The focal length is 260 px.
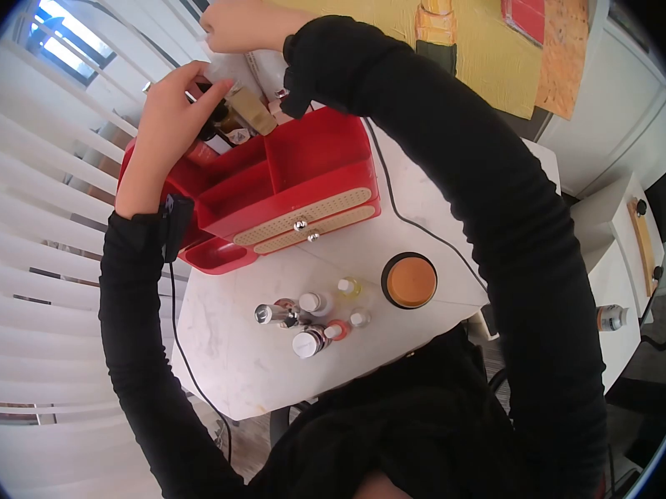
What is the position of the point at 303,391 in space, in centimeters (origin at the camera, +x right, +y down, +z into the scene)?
(-4.7, 23.9, 38.1)

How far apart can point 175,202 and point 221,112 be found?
0.134 meters

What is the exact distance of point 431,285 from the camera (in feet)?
0.947

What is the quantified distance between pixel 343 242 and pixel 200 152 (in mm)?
261

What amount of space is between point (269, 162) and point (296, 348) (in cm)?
24.3

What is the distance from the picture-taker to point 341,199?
313mm

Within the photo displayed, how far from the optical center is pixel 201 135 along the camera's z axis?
0.879ft

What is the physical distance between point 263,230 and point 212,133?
0.149 m

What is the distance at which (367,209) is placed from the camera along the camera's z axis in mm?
368

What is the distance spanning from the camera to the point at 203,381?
1.408ft

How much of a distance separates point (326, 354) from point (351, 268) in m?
0.146

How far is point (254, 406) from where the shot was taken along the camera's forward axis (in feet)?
1.287

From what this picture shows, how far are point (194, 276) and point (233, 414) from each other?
0.980 ft

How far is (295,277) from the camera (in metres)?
0.429

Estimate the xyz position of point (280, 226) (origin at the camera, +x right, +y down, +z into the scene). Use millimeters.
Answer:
(-69, -31, 335)

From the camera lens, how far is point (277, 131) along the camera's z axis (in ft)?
0.954

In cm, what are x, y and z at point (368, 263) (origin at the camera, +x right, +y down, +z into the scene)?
(5.6, 2.2, 40.3)

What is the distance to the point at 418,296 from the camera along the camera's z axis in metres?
0.281
